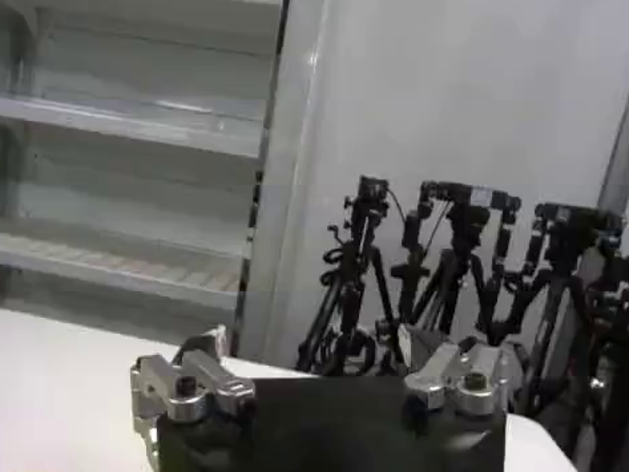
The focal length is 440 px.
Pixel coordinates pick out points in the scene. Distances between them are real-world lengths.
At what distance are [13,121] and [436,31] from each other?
1.409 meters

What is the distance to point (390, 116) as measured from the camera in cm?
152.1

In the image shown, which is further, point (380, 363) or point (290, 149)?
point (290, 149)

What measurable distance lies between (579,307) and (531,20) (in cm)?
94.7

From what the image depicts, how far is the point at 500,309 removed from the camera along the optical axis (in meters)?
1.439

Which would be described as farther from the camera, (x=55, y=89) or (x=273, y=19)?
(x=55, y=89)

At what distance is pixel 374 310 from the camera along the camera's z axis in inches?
56.25

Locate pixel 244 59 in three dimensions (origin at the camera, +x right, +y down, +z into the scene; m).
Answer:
(-0.220, -0.547, 1.372)

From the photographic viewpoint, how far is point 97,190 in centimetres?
142.4

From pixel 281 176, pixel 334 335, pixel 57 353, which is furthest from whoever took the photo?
pixel 281 176

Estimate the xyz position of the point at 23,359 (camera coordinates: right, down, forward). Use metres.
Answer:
(-0.335, 0.142, 0.492)

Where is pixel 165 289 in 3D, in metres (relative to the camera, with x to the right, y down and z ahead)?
(-0.357, 0.127, 1.043)

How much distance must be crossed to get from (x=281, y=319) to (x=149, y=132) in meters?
0.777

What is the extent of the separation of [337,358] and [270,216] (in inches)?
20.28

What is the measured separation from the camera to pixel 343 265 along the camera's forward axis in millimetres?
1088

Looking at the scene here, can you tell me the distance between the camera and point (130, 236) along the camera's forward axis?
56.24 inches

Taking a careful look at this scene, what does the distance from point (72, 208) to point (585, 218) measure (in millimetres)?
1513

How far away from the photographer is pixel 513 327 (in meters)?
1.295

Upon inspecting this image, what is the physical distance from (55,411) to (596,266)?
1.254 meters

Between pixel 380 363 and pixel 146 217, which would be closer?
pixel 380 363

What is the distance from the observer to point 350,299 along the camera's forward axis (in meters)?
1.039

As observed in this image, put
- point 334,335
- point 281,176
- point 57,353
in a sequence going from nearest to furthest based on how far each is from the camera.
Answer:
point 57,353 < point 334,335 < point 281,176

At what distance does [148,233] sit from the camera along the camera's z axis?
4.680ft
